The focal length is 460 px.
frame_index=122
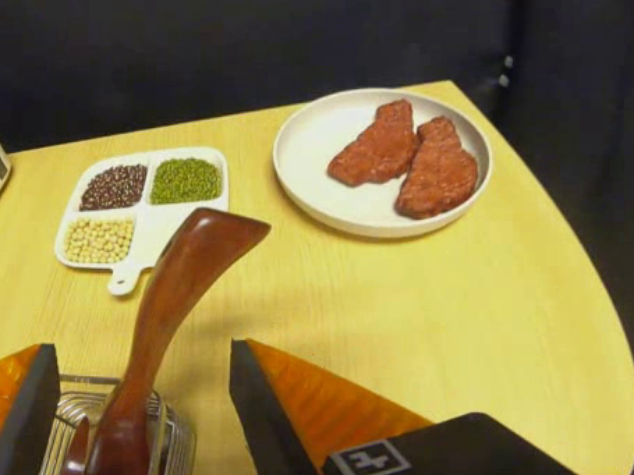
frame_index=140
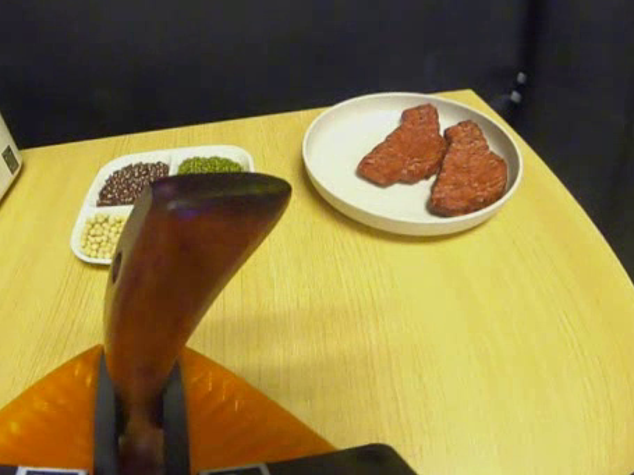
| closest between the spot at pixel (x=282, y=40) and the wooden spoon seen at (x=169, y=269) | the wooden spoon seen at (x=169, y=269) |
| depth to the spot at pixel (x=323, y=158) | 425 millimetres |
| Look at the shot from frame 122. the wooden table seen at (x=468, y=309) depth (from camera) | 318 millimetres |
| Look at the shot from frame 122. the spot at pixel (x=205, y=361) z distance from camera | 296 millimetres |
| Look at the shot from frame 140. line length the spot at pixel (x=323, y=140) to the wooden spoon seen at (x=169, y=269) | 375 millimetres |
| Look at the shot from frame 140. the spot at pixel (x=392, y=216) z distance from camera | 339 millimetres |
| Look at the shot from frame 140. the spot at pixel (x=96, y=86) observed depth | 512 millimetres |
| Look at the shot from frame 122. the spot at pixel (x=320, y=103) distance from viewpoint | 468 millimetres |
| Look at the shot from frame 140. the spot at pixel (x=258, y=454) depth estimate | 92 millimetres |
